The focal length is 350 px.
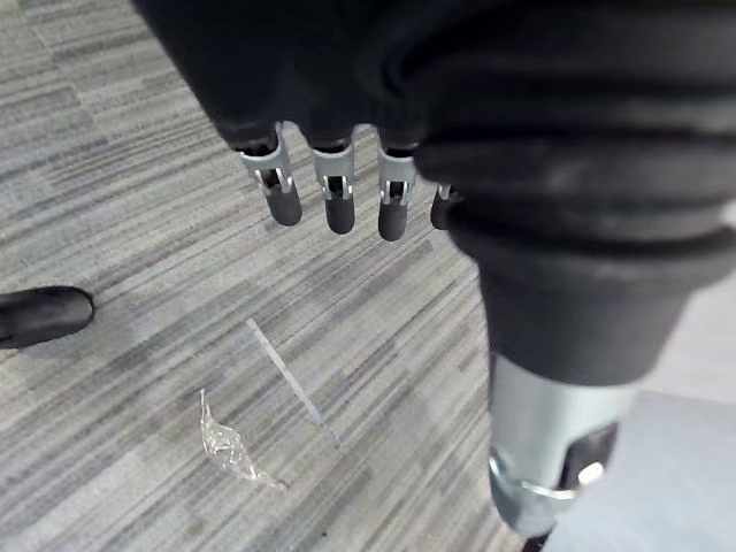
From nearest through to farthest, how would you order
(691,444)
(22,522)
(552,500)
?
(552,500), (22,522), (691,444)

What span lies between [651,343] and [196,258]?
1.818 feet

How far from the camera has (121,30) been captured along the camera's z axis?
0.472 metres

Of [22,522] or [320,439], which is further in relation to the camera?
[320,439]

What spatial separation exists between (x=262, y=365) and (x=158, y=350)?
5.70 inches

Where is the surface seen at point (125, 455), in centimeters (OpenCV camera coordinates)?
(-33.2, 22.5, 45.6)

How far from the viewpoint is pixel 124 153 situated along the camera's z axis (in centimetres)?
47.0

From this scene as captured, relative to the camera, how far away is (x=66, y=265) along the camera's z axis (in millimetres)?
433

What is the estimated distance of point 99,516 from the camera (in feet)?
1.444

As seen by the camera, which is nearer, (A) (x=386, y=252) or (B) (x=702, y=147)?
(B) (x=702, y=147)

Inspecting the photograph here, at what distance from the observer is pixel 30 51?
1.383 feet

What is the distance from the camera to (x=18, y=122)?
0.415 meters

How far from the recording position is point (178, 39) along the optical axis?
5.3 cm

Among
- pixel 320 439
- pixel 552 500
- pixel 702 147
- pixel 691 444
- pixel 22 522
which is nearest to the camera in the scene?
pixel 702 147

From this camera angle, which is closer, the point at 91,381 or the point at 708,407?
the point at 91,381

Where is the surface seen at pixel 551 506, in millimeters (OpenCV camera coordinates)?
(47, 60, 95)

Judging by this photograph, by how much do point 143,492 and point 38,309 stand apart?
27.1 cm

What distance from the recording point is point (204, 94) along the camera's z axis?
0.208 feet

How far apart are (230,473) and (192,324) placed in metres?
0.229

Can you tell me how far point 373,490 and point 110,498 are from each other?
0.408 m

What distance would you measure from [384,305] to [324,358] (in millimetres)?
156

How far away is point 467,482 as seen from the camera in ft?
2.592

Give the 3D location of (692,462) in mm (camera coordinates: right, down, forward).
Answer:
(837, 473, 913)
